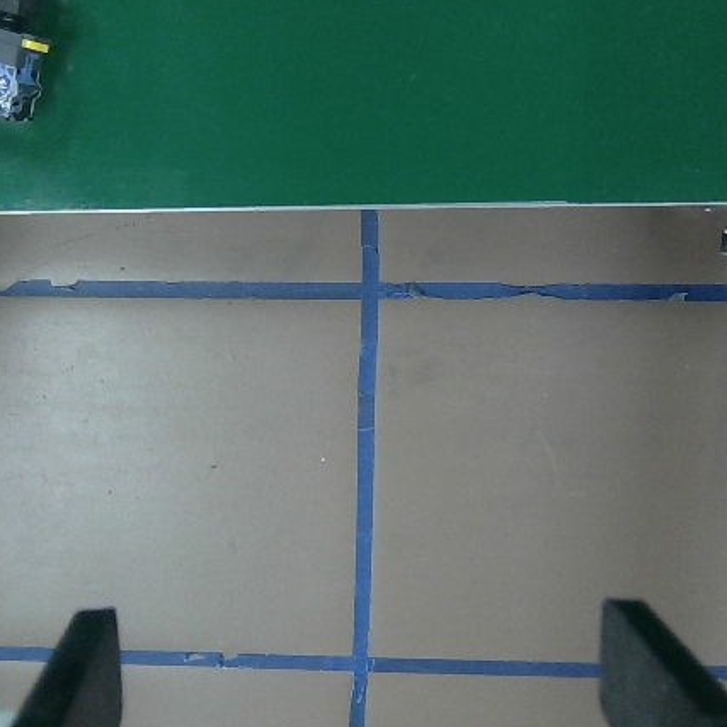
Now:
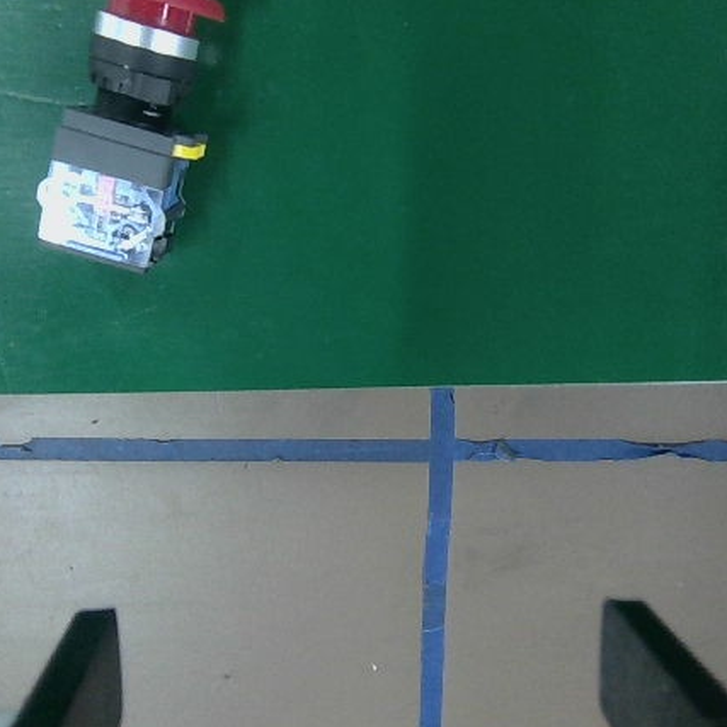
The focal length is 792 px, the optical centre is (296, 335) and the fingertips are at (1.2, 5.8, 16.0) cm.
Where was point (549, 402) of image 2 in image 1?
[445, 254]
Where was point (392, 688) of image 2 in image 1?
[336, 476]
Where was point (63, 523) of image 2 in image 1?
[98, 345]
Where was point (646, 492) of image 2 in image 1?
[519, 323]
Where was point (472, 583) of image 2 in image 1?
[394, 393]
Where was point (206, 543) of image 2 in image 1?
[201, 360]
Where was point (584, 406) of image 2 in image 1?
[471, 256]
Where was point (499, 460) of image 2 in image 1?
[412, 298]
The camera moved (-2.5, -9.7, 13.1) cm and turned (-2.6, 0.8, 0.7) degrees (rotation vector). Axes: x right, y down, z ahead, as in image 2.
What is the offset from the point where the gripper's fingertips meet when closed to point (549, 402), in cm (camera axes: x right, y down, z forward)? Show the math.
In image 1: (445, 254)
Lens distortion: small
Corrected for the turn = (445, 254) rotated by (2.6, -0.8, -0.7) degrees = (433, 216)
Shift in y = 216 − 402 = -186 px
Pixels from centre = 216 − 335 = -119 px
Depth = (focal length × move down − pixels from centre × move ahead) ÷ shift = (792 × (-9.7) − (-119) × 13.1) ÷ (-186) = (-7682.4 − (-1558.9)) ÷ (-186) = -6123.5 ÷ (-186) = 32.9 cm
Right of the camera = (x − centre x) × depth ÷ focal length = (549 − 296) × 32.9 ÷ 792 = 10.5 cm
Down from the camera = (y − centre y) × depth ÷ focal length = (402 − 335) × 32.9 ÷ 792 = 2.8 cm
From the fingertips = (right, down, depth) − fingertips = (10.5, 2.8, 32.9) − (1.2, 5.8, 16.0) = (9.3, -3.0, 16.9) cm
Between the fingers? no
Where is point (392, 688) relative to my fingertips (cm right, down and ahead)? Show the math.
In image 1: (336, 476)
Lens distortion: small
Corrected for the turn = (336, 476) rotated by (2.6, -0.8, -0.7) degrees = (326, 439)
Shift in y = 439 − 688 = -249 px
Pixels from centre = 439 − 335 = 104 px
Depth = (focal length × move down − pixels from centre × move ahead) ÷ shift = (792 × (-9.7) − 104 × 13.1) ÷ (-249) = (-7682.4 − 1362.4) ÷ (-249) = -9044.8 ÷ (-249) = 36.3 cm
Right of the camera = (x − centre x) × depth ÷ focal length = (392 − 296) × 36.3 ÷ 792 = 4.4 cm
Down from the camera = (y − centre y) × depth ÷ focal length = (688 − 335) × 36.3 ÷ 792 = 16.2 cm
From the fingertips = (right, down, depth) − fingertips = (4.4, 16.2, 36.3) − (1.2, 5.8, 16.0) = (3.2, 10.4, 20.3) cm
Between the fingers? no
